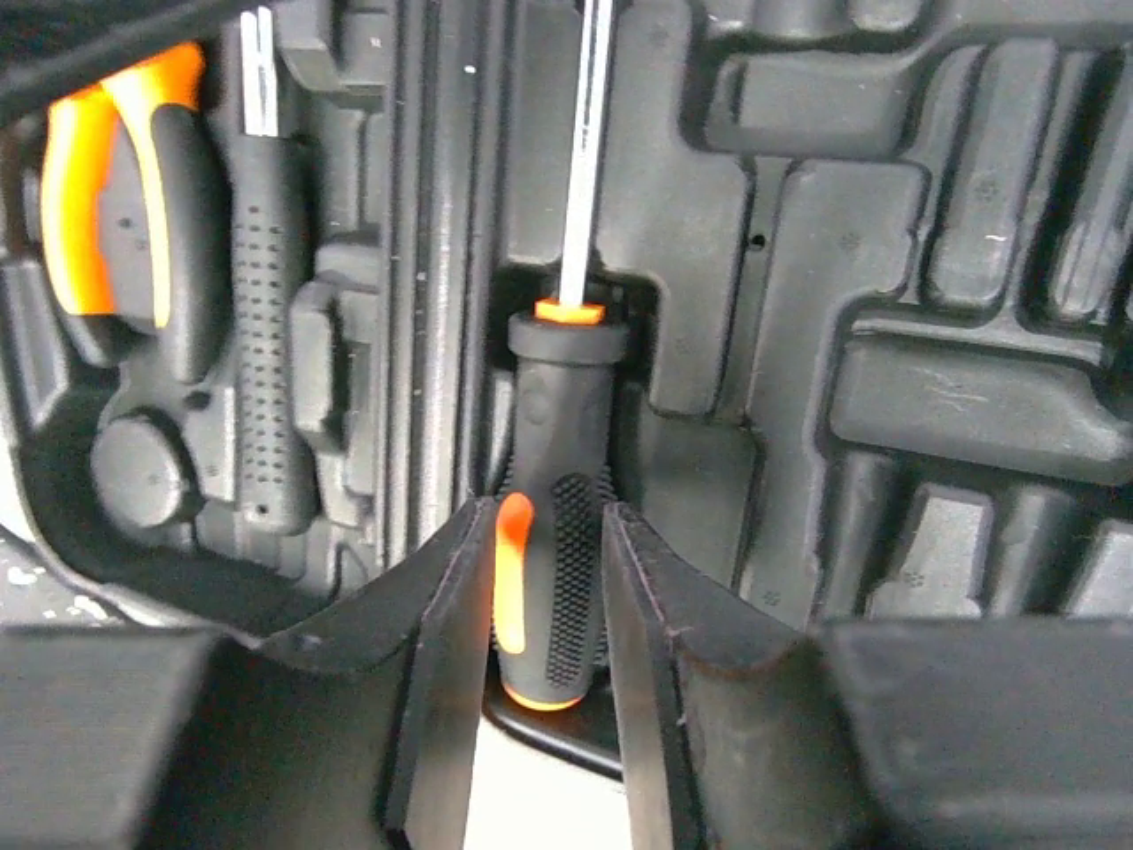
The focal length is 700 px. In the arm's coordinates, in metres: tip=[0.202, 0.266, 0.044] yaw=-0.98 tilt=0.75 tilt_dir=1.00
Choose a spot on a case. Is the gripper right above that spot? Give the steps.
Case: pixel (921, 408)
Where the gripper would land: (553, 510)
Offset right in the picture ≈ 0.072 m
Offset up in the picture ≈ 0.025 m
Picture right, in the arm's axes = (cos(yaw), sin(yaw)) = (cos(-0.98), sin(-0.98)) = (0.557, -0.830)
Picture up, in the arm's axes = (-sin(yaw), cos(yaw)) = (0.830, 0.557)
Move = offset right * picture right + offset up * picture up = 0.072 * (0.557, -0.830) + 0.025 * (0.830, 0.557) = (0.061, -0.046) m
Target = tip + move = (0.202, 0.266) + (0.061, -0.046) = (0.263, 0.220) m
Length of the move = sqrt(0.061^2 + (-0.046)^2) = 0.076 m
Lined up (within 0.02 m)? 0.076 >= 0.02, so no
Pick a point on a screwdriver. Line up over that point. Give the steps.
Screwdriver: pixel (553, 417)
Where the gripper would land: (553, 510)
Offset right in the picture ≈ 0.001 m
Offset up in the picture ≈ 0.021 m
Picture right, in the arm's axes = (cos(yaw), sin(yaw)) = (cos(-0.98), sin(-0.98)) = (0.557, -0.830)
Picture up, in the arm's axes = (-sin(yaw), cos(yaw)) = (0.830, 0.557)
Move = offset right * picture right + offset up * picture up = 0.001 * (0.557, -0.830) + 0.021 * (0.830, 0.557) = (0.018, 0.011) m
Target = tip + move = (0.202, 0.266) + (0.018, 0.011) = (0.220, 0.277) m
Length of the move = sqrt(0.018^2 + 0.011^2) = 0.021 m
Lined up before the move (within 0.02 m)? 0.021 >= 0.02, so no
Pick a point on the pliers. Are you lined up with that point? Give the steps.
Pliers: pixel (77, 199)
Where the gripper would land: (553, 510)
Offset right in the picture ≈ -0.139 m
Offset up in the picture ≈ 0.073 m
Picture right, in the arm's axes = (cos(yaw), sin(yaw)) = (cos(-0.98), sin(-0.98)) = (0.557, -0.830)
Picture up, in the arm's axes = (-sin(yaw), cos(yaw)) = (0.830, 0.557)
Move = offset right * picture right + offset up * picture up = -0.139 * (0.557, -0.830) + 0.073 * (0.830, 0.557) = (-0.017, 0.156) m
Target = tip + move = (0.202, 0.266) + (-0.017, 0.156) = (0.185, 0.422) m
Length of the move = sqrt((-0.017)^2 + 0.156^2) = 0.157 m
Lined up (within 0.02 m)? 0.157 >= 0.02, so no
